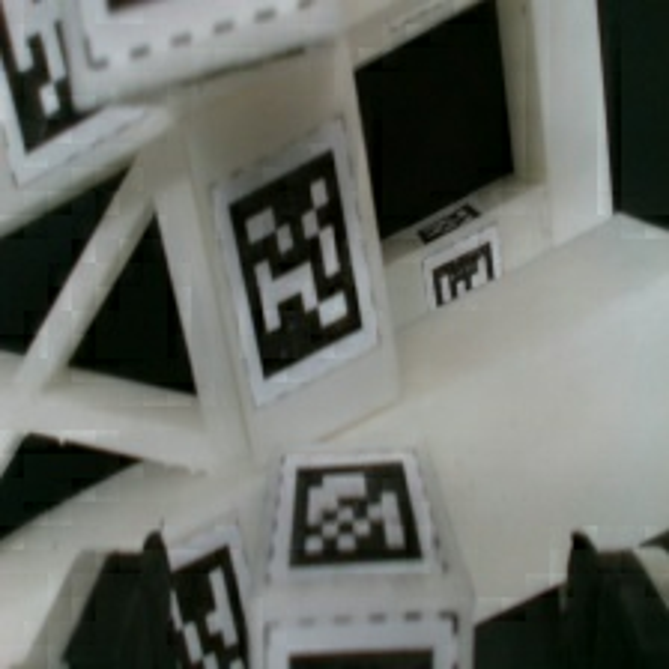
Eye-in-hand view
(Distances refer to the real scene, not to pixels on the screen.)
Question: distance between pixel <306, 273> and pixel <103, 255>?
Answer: 4.2cm

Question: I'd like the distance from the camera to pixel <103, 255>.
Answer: 9.5cm

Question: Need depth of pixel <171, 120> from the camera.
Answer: 8.3cm

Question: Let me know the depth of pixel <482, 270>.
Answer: 16.4cm

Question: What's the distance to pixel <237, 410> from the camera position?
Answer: 10.1cm

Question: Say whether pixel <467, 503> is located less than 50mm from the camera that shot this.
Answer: No

